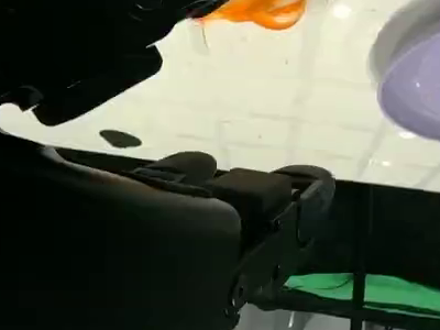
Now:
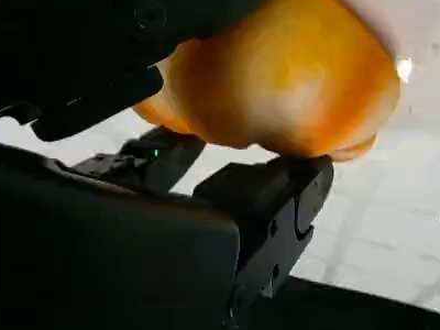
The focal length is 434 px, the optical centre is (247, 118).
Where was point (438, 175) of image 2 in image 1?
[350, 49]
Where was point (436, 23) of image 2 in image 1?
out of view
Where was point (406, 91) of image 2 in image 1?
out of view
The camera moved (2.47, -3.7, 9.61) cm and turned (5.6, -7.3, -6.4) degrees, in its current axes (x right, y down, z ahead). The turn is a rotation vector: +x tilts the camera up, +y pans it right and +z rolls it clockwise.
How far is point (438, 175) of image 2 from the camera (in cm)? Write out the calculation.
Match in image 1: (350, 49)
Lens distortion: small
With the camera's turn undone = (350, 49) rotated by (-5.6, 7.3, 6.4) degrees = (414, 105)
Parallax in y = 105 - 175 = -70 px
Pixels from centre = 105 - 118 = -13 px
Depth = (focal length × move down - pixels from centre × move ahead) / parallax = (434 × (-3.7) - (-13) × 9.61) / (-70) = (-1605.8 - (-124.93)) / (-70) = -1480.87 / (-70) = 21.2 cm
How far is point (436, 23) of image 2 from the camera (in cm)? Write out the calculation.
Match in image 1: out of view, so can't triangulate
Depth by eye ≈ 13.2 cm
